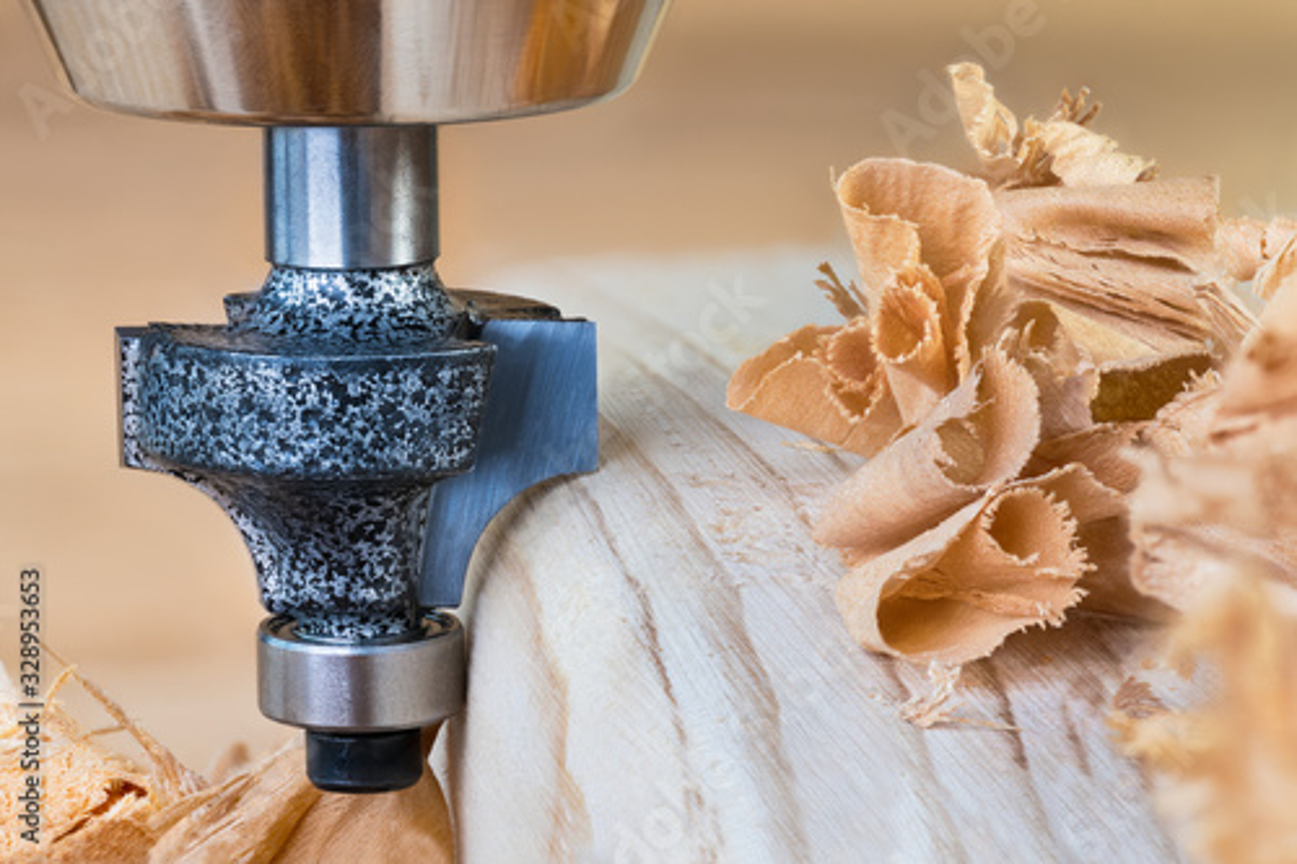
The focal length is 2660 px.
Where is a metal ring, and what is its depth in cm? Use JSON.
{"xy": [361, 678], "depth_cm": 13.3}
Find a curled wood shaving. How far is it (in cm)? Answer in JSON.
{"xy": [979, 572], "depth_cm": 11.5}
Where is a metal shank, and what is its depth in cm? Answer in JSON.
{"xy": [351, 198], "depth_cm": 12.8}
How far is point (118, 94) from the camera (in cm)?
12.3
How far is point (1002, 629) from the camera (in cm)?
11.3
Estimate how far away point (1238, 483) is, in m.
0.076
